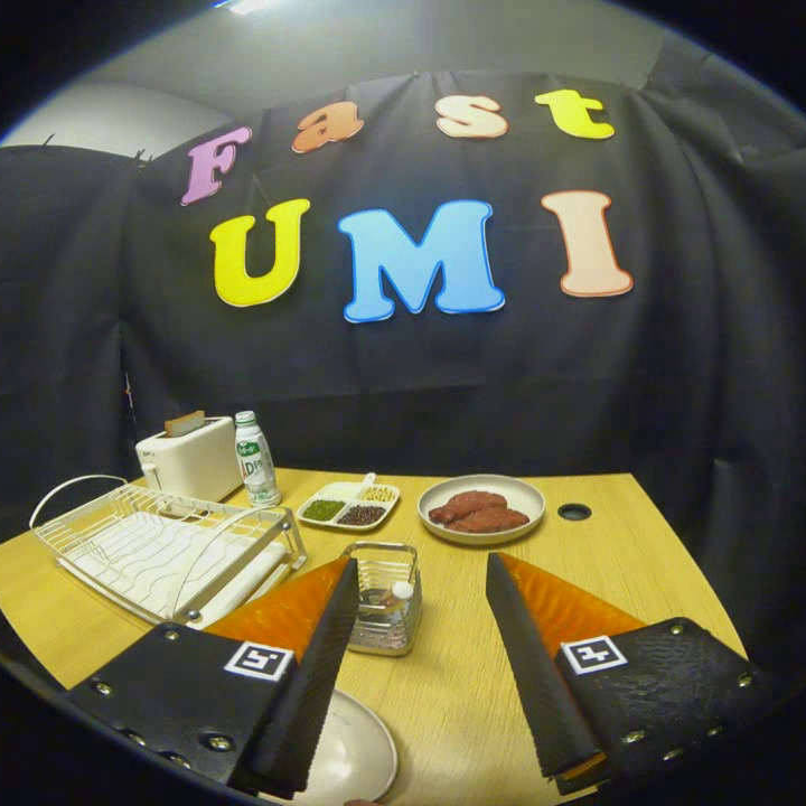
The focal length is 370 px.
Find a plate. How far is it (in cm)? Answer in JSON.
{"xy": [526, 499], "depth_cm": 56.6}
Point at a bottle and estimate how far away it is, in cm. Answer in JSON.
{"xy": [252, 449], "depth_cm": 56.9}
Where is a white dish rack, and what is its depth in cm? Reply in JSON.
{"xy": [177, 555], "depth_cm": 40.6}
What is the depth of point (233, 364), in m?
0.809
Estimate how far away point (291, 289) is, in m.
0.742
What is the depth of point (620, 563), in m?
0.378
